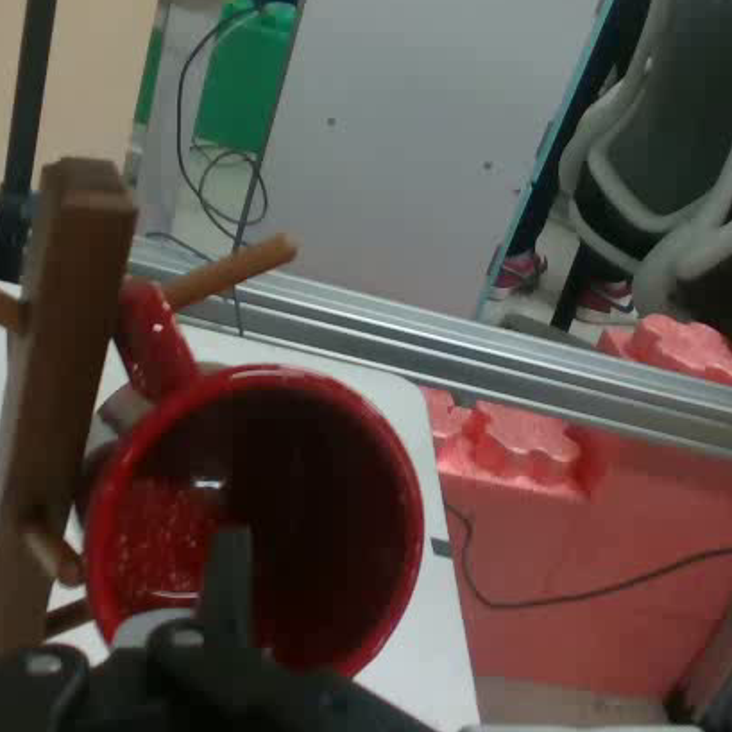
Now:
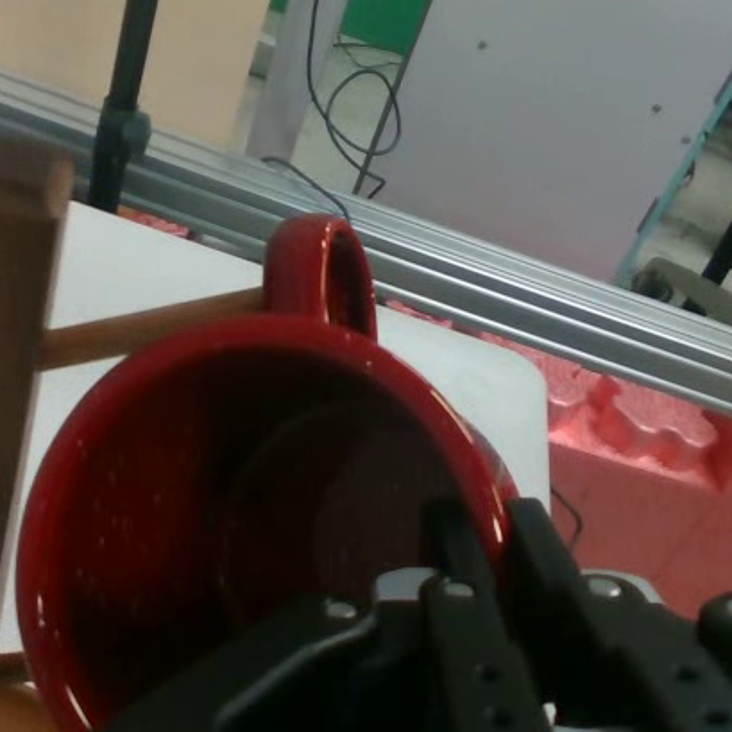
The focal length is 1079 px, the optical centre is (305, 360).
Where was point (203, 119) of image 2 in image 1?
hidden
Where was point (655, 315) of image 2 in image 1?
[511, 342]
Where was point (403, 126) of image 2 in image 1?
[269, 198]
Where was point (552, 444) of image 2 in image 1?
[440, 473]
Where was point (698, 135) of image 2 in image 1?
[526, 185]
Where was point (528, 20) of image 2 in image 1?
[369, 97]
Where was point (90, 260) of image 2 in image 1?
hidden
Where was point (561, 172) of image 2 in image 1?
[413, 228]
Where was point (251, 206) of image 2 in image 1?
[141, 276]
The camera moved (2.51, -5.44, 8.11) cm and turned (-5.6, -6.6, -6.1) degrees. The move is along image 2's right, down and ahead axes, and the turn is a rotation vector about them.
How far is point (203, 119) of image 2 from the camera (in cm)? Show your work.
In image 1: hidden, so can't triangulate
Estimated depth ~ 101.0 cm
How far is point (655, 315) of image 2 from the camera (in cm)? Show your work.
In image 1: (511, 342)
Lens distortion: small
Without the rotation = (511, 342) rotated by (5.6, 6.6, 6.1) degrees = (651, 264)
Disparity in y = 264 - 315 = -51 px
Pixels from centre = 264 - 360 = -96 px
Depth = (focal length * move down - pixels from centre * move ahead) / disparity = (1079 * (-5.44) - (-96) * 8.11) / (-51) = (-5869.76 - (-778.56)) / (-51) = -5091.2 / (-51) = 99.8 cm
